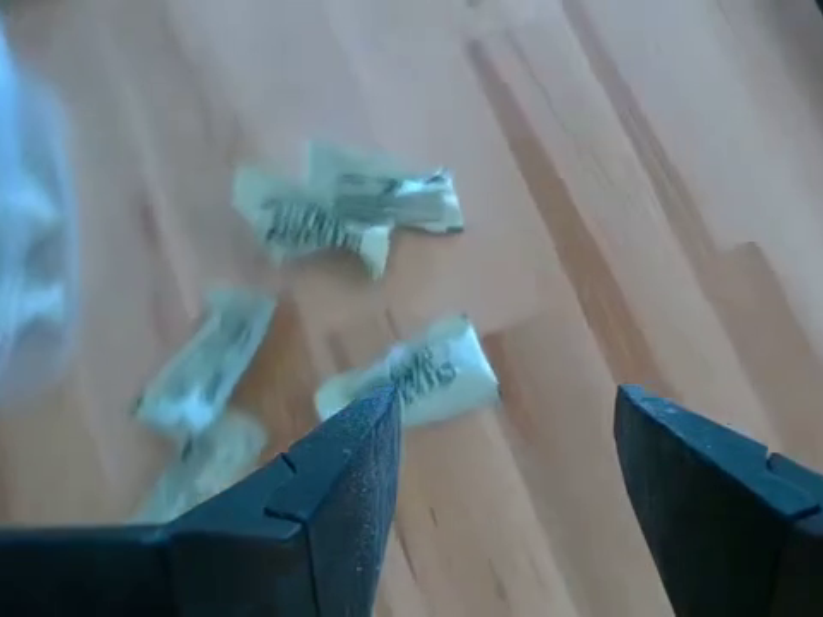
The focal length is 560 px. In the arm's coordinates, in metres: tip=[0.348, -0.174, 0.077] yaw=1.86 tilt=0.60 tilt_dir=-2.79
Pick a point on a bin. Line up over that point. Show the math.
Bin: pixel (11, 257)
Spot straight below the gripper: (499, 421)
Offset right in the image ≈ -0.177 m
Offset up in the image ≈ 0.058 m
Image right, in the arm's axes = (cos(yaw), sin(yaw)) = (cos(1.86), sin(1.86)) = (-0.285, 0.958)
Image up, in the arm's axes = (-sin(yaw), cos(yaw)) = (-0.958, -0.285)
Move = offset right · image right + offset up · image up = -0.177 · (-0.285, 0.958) + 0.058 · (-0.958, -0.285) = (-0.005, -0.186) m
New position = tip + move = (0.348, -0.174) + (-0.005, -0.186) = (0.343, -0.360) m
Length of the move = √((-0.005)² + (-0.186)²) = 0.186 m
Lined up before moving (within 0.02 m)? 0.186 ≥ 0.02, so no
